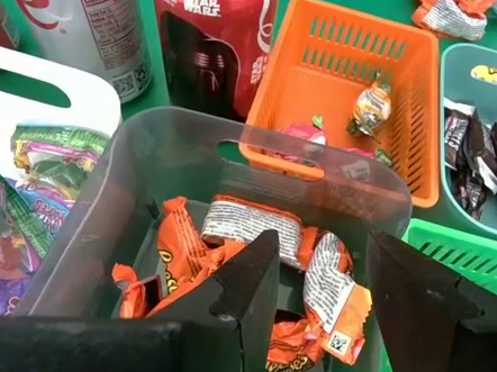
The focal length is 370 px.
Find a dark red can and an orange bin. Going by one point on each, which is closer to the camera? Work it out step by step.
Dark red can: pixel (215, 12), depth ≈ 17.0 cm
Orange bin: pixel (340, 45), depth ≈ 29.1 cm
Comparison: 17.0 < 29.1
Closer: dark red can
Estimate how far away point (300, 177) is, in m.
0.197
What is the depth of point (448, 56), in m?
0.270
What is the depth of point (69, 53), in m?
0.213
